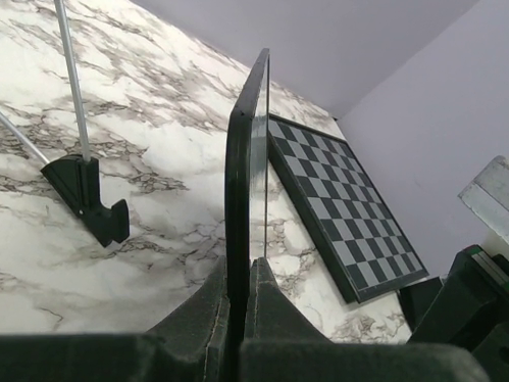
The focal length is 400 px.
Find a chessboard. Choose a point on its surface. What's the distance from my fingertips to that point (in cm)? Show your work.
Where the fingertips would meet: pixel (244, 267), depth: about 14.9 cm
Chessboard: pixel (368, 255), depth: about 58.6 cm
Forward = object depth - fingertip depth = 58.6 - 14.9 = 43.7 cm
Right of the fingertips: about 16.3 cm
Down from the fingertips: about 3.8 cm
Total distance = sqrt(forward^2 + right^2 + down^2) = sqrt(43.7^2 + 16.3^2 + 3.8^2) = 46.8 cm
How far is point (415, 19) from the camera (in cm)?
80.6
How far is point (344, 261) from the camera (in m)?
0.52
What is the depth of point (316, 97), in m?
0.90
